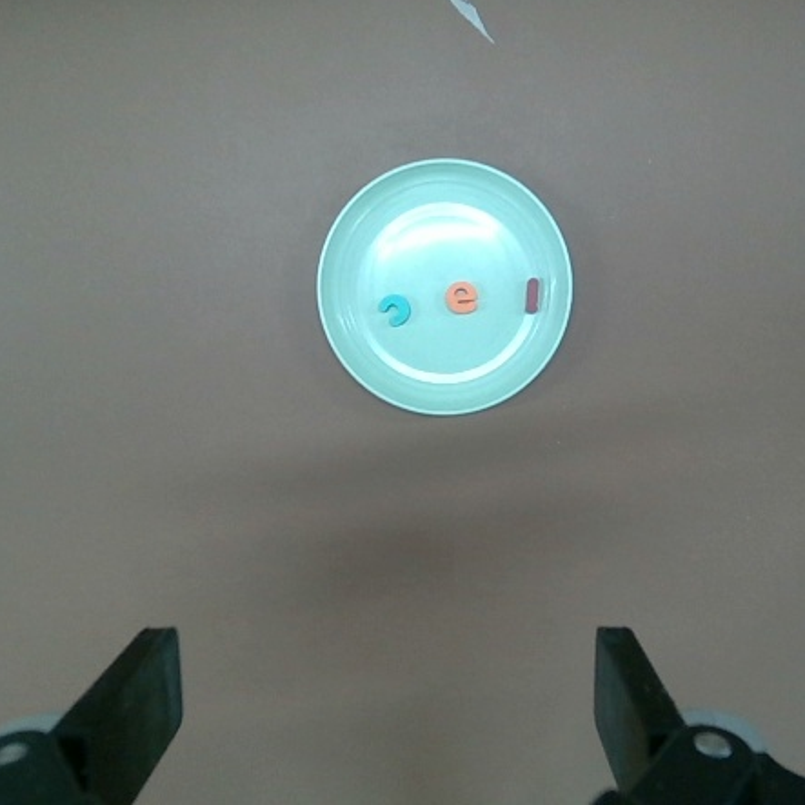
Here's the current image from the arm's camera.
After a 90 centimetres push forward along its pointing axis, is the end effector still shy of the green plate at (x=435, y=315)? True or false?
false
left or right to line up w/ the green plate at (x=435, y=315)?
right
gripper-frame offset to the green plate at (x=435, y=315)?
1.0 centimetres to the right; 7.6 centimetres up; 40.9 centimetres forward
